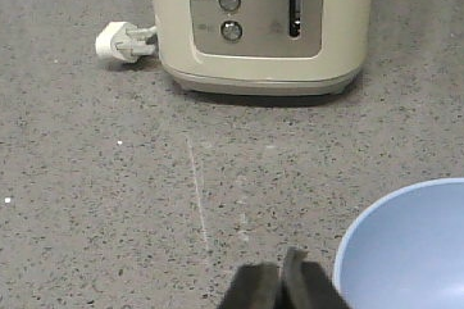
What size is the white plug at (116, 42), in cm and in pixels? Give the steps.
Real span ≈ 3.6 cm
Endpoints: (96, 42), (146, 42)
Span in pixels = 146 − 96 = 50 px
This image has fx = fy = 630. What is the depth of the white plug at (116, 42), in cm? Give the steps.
Distance = focal length × real span ÷ span in pixels = 630 × 3.6 ÷ 50 = 45.4 cm
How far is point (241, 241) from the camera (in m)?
0.347
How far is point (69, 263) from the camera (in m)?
0.337
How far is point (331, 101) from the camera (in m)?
0.452
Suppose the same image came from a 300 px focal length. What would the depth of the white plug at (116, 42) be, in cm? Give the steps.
Distance = focal length × real span ÷ span in pixels = 300 × 3.6 ÷ 50 = 21.6 cm
